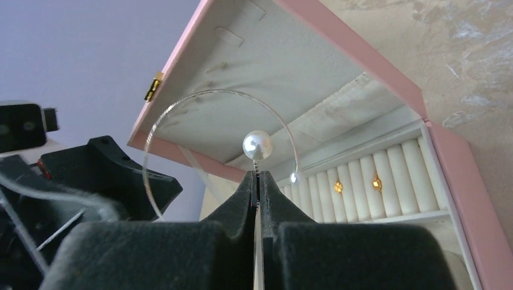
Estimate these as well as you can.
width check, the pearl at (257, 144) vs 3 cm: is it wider No
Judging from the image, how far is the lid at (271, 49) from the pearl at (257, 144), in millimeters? About 78 mm.
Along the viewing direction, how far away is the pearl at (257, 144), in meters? 0.136 m, roughly.
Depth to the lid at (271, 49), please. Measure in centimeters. Maybe 17.8 cm.
